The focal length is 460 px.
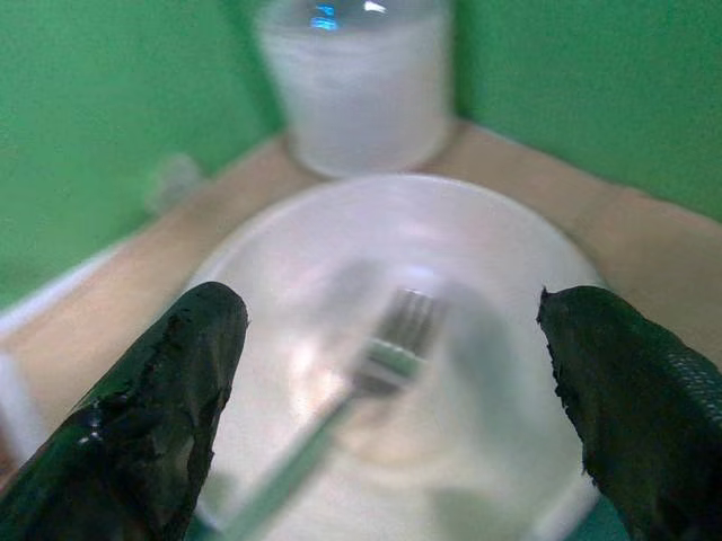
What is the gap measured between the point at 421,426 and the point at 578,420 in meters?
0.09

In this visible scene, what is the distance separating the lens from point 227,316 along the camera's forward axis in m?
0.09

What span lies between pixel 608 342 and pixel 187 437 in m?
0.07

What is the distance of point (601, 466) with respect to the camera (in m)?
0.08

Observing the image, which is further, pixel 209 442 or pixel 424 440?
pixel 424 440

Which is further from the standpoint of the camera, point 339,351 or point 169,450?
point 339,351

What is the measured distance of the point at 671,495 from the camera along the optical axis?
6.3 centimetres

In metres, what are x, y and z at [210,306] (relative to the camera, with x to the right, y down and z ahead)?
(-0.028, 0.008, 0.086)

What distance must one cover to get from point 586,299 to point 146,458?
77mm

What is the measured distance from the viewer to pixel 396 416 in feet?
0.57

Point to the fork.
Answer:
(377, 361)

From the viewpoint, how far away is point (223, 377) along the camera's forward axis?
0.09 m

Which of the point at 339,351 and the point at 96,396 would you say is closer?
the point at 96,396

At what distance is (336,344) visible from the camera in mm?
194

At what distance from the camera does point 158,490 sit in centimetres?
6.3

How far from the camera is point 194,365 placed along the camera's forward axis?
0.244ft

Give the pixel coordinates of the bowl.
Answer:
(496, 292)

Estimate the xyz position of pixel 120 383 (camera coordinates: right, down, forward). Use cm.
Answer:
(-3.3, 1.6, 6.3)

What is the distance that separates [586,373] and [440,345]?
0.10 meters
